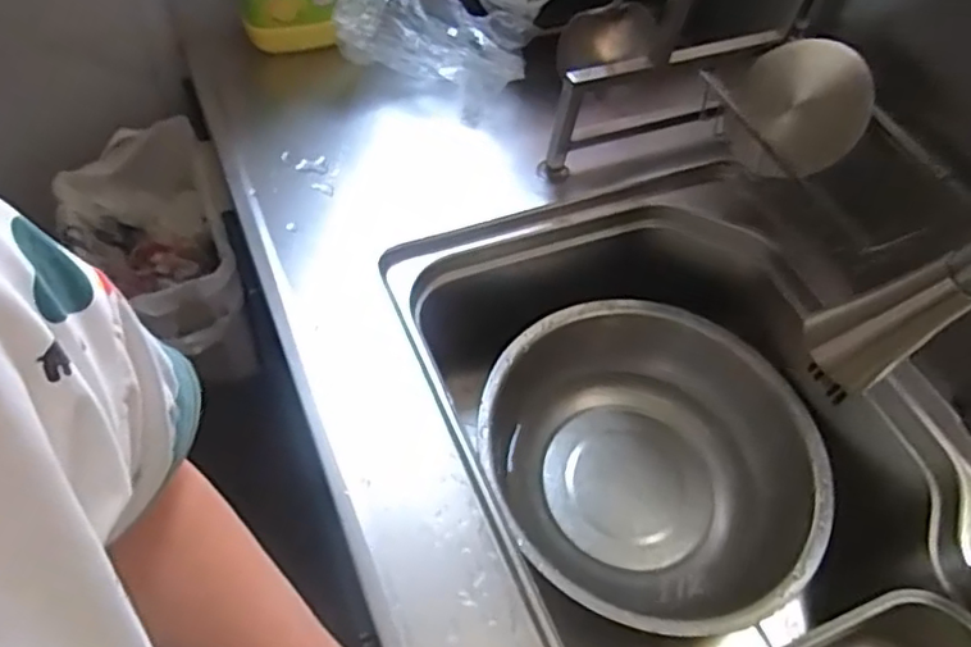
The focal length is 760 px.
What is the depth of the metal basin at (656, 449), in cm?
79.4
